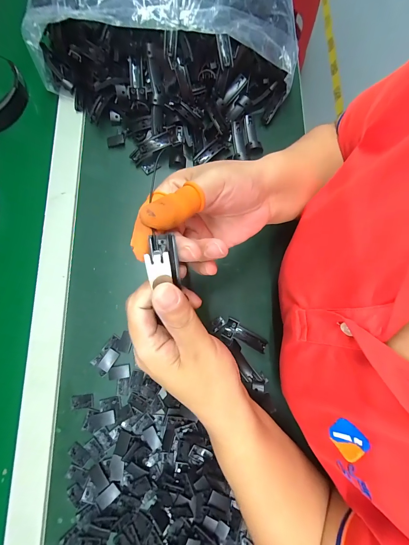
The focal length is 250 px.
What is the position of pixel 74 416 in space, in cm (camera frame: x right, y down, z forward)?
(-15.8, 17.6, 31.0)

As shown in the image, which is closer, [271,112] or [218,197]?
[218,197]

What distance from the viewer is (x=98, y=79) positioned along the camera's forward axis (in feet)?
1.176

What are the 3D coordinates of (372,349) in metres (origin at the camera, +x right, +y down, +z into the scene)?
(0.116, 0.054, 0.176)

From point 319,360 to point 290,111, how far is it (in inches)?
15.34

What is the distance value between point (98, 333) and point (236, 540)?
0.286 metres

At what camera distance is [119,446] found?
0.997 ft

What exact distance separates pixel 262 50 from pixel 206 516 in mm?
592

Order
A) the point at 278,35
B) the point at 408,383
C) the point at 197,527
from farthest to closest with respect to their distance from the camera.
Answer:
the point at 278,35, the point at 197,527, the point at 408,383

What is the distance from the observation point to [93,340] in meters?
0.330

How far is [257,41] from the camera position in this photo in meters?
0.344

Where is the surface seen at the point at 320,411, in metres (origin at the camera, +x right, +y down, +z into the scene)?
(0.094, 0.113, 0.206)

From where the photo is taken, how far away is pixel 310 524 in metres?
0.209

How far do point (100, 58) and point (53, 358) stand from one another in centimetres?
40.2

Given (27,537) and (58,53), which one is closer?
(27,537)

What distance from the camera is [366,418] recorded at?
174 mm

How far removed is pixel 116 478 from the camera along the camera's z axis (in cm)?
29.5

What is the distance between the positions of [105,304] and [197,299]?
0.642 feet

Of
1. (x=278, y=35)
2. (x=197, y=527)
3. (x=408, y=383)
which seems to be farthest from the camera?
(x=278, y=35)

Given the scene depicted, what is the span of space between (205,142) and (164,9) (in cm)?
15.4

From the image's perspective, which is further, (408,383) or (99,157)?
(99,157)

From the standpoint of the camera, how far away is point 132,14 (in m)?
0.308

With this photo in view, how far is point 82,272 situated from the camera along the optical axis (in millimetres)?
342
